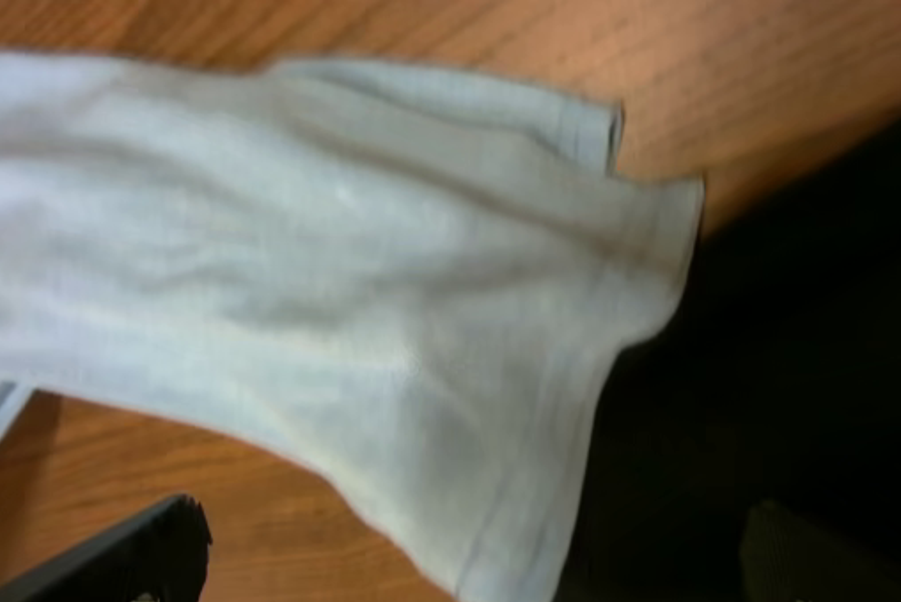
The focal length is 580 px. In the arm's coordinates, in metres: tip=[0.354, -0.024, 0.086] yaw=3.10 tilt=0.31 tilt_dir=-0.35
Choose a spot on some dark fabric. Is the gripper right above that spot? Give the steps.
Dark fabric: at (830, 391)
Where the gripper would land: (545, 371)
Offset right in the picture: about 0.070 m
Offset up in the picture: about 0.000 m
Picture right, in the arm's axes = (cos(yaw), sin(yaw)) = (cos(3.10), sin(3.10)) = (-0.999, 0.042)
Picture up, in the arm's axes = (-sin(yaw), cos(yaw)) = (-0.042, -0.999)
Move = offset right * picture right + offset up * picture up = 0.070 * (-0.999, 0.042) + 0.000 * (-0.042, -0.999) = (-0.070, 0.003) m
New position = tip + move = (0.354, -0.024) + (-0.070, 0.003) = (0.284, -0.021) m
Distance to move = sqrt((-0.070)^2 + 0.003^2) = 0.070 m
Lined up (within 0.02 m)? 0.070 >= 0.02, so no
